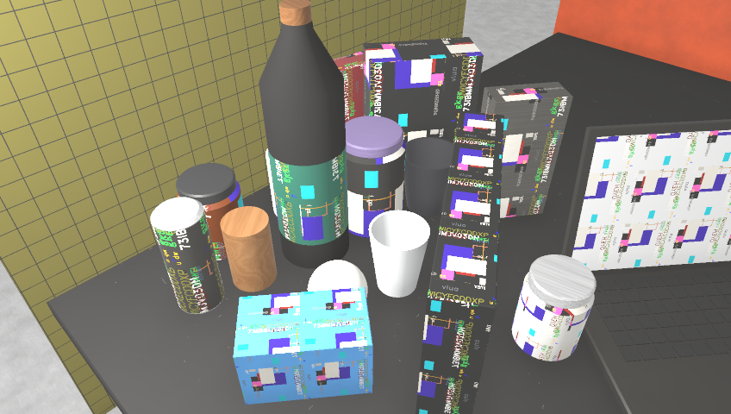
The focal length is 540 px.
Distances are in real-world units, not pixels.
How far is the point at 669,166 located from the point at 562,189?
22.3 centimetres

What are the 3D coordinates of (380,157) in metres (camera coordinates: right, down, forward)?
(0.018, -0.058, 0.631)

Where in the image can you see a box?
(303, 345)

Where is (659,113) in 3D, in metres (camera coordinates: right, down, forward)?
(0.531, -0.169, 0.970)

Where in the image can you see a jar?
(373, 170)

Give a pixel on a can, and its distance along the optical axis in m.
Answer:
(188,254), 0.552 m

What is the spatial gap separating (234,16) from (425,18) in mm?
565

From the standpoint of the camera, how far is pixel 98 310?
0.617 meters

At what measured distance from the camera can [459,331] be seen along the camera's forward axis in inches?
16.01

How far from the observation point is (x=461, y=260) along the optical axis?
16.51 inches

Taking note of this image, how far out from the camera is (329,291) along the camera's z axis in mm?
535

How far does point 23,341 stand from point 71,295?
873 mm

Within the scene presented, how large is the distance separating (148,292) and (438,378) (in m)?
0.374

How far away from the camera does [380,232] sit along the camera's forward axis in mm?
626

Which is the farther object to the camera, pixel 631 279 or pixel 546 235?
pixel 546 235

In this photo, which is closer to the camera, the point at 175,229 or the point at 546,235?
the point at 175,229

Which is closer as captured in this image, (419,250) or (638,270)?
(419,250)

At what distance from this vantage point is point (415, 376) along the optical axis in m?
0.548

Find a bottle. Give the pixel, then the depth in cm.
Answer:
[306, 141], 55.2 cm

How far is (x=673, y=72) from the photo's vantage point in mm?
1103

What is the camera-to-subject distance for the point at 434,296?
391 millimetres
